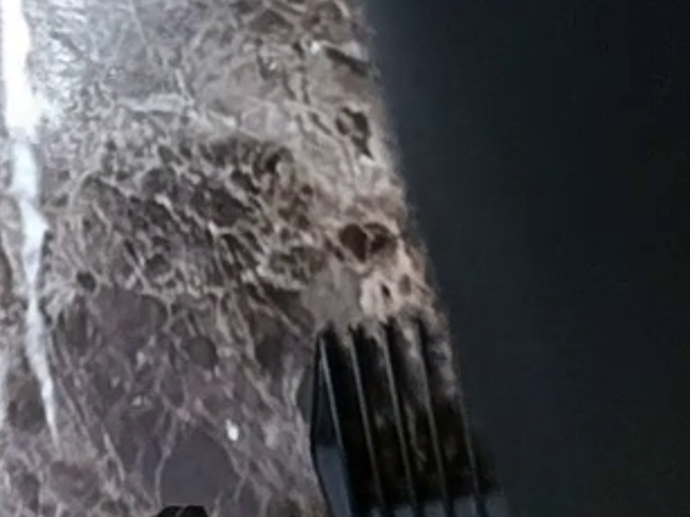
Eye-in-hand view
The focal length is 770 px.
At what distance from the camera does the point at (394, 34) appear? Give it in inches. Digits only.
3.8
Depth estimate for the point at (360, 133), please. Give it in inches. Digits only.
4.0
How far is the point at (234, 241) from where the picture was taken? Give it in inches. Digits only.
4.3
What's the distance from my viewpoint to the point at (255, 367)? Give it in inches. Digits only.
4.7
how far away is the point at (66, 250) from the camera in this shot
Give it in inches. Digits only.
4.4
